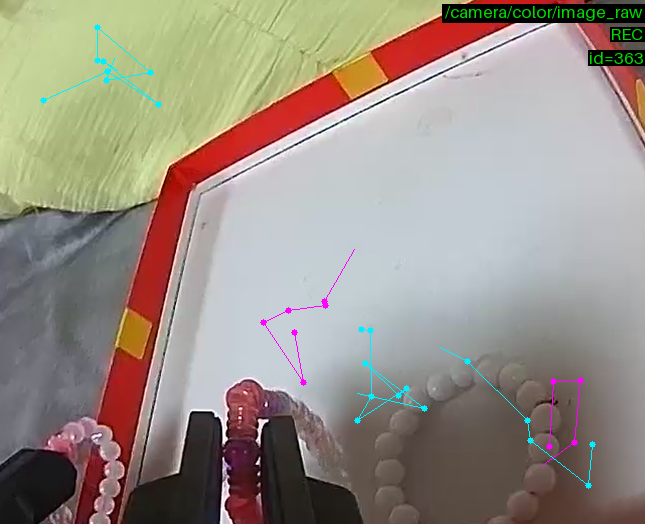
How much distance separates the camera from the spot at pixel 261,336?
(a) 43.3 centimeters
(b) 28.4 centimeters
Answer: b
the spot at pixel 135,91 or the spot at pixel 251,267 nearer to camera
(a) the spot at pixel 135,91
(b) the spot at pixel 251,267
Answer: b
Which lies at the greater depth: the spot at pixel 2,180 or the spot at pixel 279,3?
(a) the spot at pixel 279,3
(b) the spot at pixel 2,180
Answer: b
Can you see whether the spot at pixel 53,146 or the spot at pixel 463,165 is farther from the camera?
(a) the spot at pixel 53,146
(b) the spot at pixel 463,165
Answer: a
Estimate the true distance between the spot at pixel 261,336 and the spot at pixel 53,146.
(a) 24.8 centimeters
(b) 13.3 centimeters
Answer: a
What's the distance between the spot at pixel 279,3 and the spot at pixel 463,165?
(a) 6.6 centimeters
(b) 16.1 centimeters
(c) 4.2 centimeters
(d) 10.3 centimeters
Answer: b
